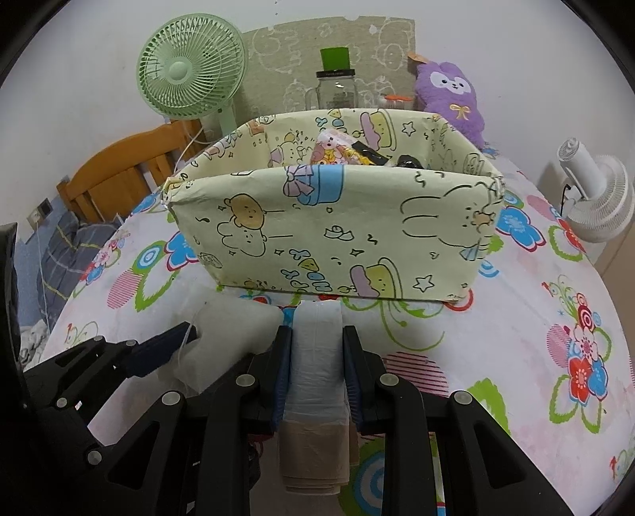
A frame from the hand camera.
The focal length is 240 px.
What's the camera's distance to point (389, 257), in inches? 5
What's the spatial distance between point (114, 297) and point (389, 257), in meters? 0.28
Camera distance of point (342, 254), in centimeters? 14
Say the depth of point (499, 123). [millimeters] 402
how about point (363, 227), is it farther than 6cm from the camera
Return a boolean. True
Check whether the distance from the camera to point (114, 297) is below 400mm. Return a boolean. True
